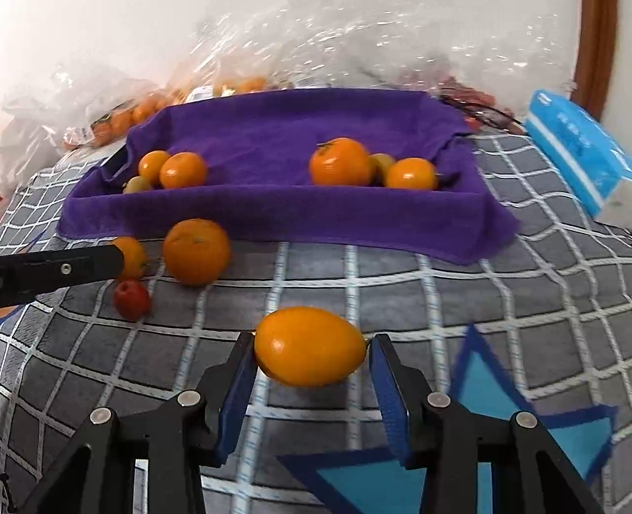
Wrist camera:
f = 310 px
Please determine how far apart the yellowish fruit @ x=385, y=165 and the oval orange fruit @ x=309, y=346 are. 15.6 cm
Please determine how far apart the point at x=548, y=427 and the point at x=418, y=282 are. 10.7 cm
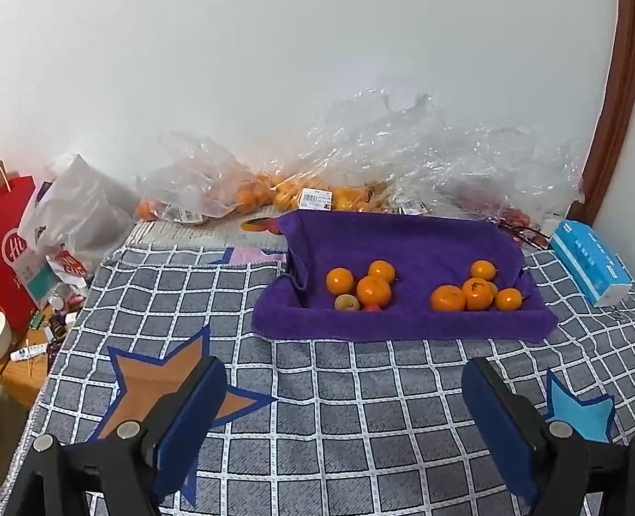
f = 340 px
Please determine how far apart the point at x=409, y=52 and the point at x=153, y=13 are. 46.1 cm
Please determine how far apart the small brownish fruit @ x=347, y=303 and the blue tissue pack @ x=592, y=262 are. 39.5 cm
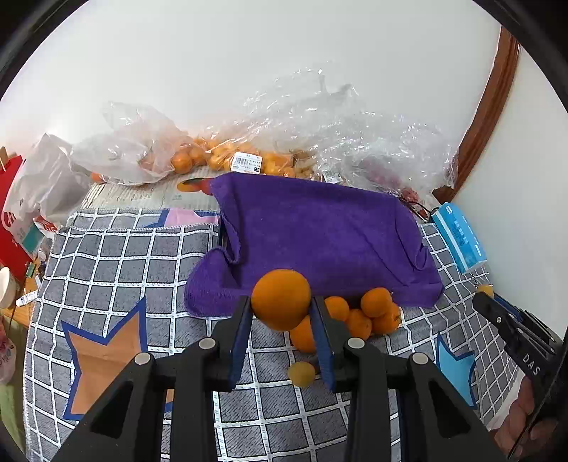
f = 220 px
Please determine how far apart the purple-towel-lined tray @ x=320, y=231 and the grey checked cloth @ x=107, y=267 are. 31.2 cm
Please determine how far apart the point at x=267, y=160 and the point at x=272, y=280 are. 31.0 cm
